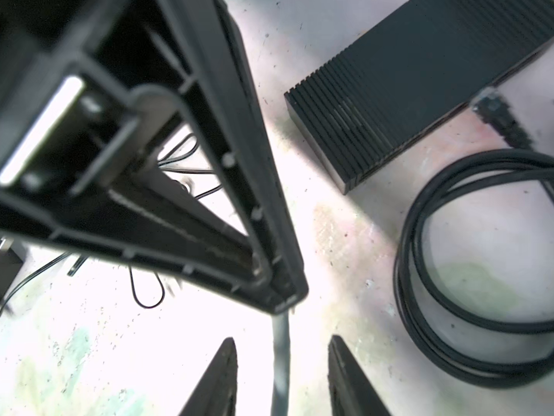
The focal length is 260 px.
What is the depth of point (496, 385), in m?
0.13
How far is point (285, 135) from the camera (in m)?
0.19
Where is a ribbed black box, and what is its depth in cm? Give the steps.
Location: (473, 28)
Endpoints: (390, 14), (462, 109)
Size in pixels = √((462 − 390)² + (109 − 14)²) = 119 px
Real size ≈ 6.8 cm
Distance = focal length × real size ÷ size in pixels = 260 × 6.8 ÷ 119 = 14.9 cm
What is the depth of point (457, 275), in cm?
15.0
